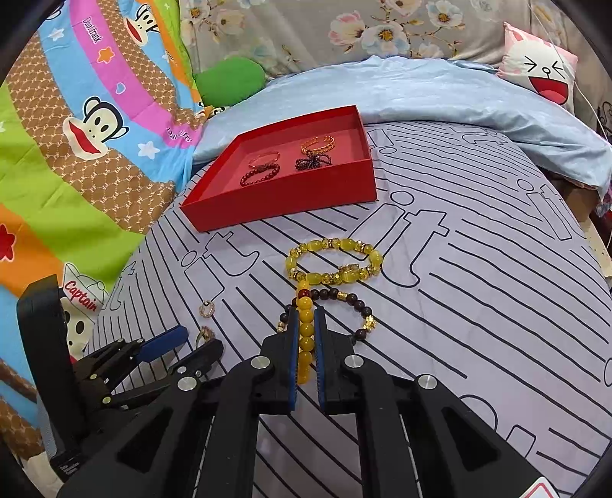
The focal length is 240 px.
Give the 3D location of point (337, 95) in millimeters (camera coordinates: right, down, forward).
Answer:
(74, -402, 484)

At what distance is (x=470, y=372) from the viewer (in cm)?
11.4

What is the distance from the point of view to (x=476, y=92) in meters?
0.371

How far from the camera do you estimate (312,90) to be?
0.600 metres

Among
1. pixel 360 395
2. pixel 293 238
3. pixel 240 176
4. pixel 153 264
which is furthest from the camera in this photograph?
pixel 240 176

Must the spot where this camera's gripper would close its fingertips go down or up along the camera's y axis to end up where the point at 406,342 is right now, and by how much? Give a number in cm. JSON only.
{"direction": "down", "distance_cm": 2.1}

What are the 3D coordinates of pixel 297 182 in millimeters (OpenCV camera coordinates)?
(-10, -76, 232)

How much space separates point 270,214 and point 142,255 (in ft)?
0.804

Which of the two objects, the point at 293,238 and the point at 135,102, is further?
the point at 135,102

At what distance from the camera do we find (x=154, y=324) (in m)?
0.224

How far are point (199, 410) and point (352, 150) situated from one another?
0.362 m

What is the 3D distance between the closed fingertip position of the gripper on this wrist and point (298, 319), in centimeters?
1.9

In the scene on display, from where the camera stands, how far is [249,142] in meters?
0.427

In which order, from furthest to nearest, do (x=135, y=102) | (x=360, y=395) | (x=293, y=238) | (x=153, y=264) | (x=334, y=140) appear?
(x=135, y=102)
(x=334, y=140)
(x=153, y=264)
(x=293, y=238)
(x=360, y=395)

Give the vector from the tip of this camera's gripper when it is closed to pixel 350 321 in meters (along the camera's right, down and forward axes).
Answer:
(0.031, 0.010, 0.039)

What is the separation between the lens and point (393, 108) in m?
0.348

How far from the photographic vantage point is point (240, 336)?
0.614 ft

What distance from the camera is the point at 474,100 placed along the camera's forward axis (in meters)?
0.327

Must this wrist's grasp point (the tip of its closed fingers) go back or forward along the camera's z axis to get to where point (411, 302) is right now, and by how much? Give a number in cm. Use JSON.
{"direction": "forward", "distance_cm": 3.2}

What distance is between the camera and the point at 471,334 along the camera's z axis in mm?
129

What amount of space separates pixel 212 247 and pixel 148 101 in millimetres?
627

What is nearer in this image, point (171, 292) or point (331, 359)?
point (331, 359)

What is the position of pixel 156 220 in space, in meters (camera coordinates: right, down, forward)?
(-0.313, -0.077, 0.418)

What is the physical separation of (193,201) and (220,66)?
0.999 m

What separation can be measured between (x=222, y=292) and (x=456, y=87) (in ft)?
2.290

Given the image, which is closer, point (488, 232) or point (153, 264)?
point (488, 232)

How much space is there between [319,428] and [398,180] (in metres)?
0.258
